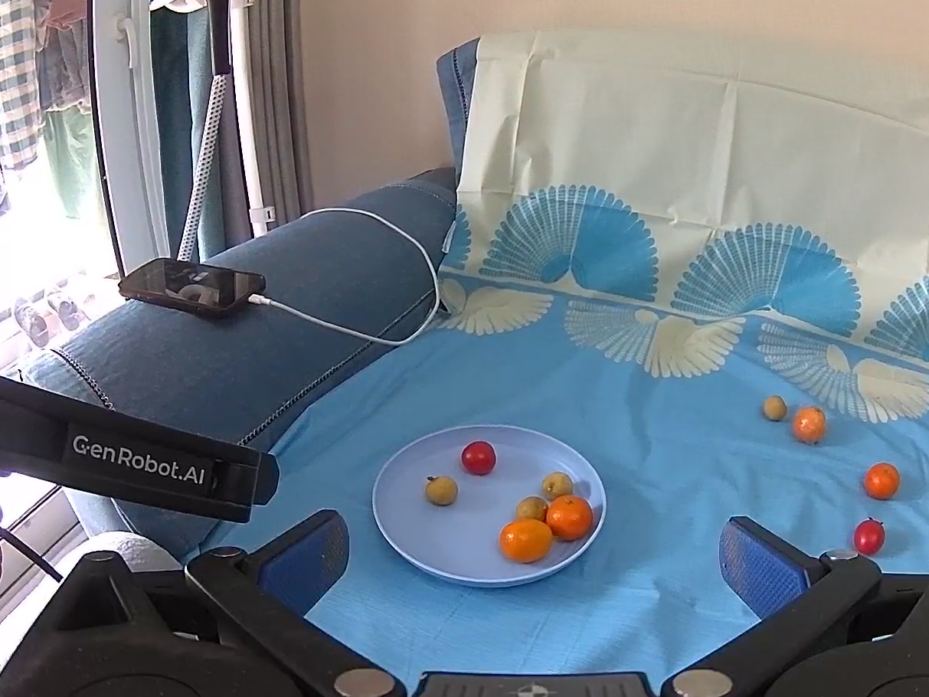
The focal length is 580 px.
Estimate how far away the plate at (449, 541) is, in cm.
48.3
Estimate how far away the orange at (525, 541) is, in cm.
44.9
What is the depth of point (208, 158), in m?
0.773
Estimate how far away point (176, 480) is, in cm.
14.0
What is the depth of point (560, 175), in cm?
78.8
